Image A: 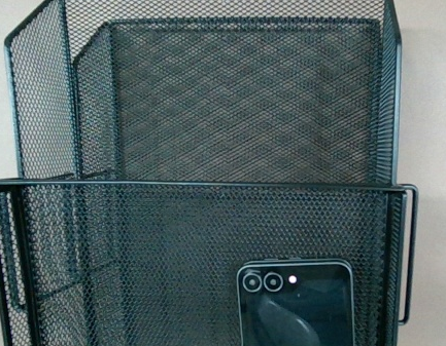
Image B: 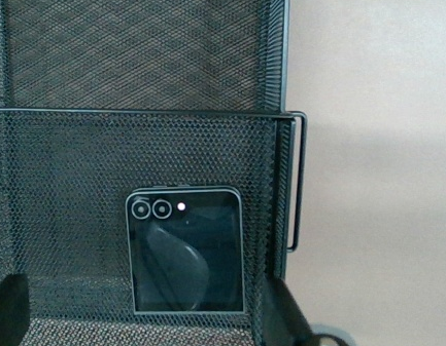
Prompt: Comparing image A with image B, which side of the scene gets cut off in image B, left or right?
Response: Left

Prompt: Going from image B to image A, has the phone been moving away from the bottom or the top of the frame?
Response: The top

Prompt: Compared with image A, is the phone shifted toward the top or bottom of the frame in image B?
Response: Top

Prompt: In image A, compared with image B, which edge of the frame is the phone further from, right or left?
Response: Left

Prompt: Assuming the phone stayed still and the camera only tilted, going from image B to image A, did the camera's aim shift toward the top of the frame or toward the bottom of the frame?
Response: Toward the top of the frame

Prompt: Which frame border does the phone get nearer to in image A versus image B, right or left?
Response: Right

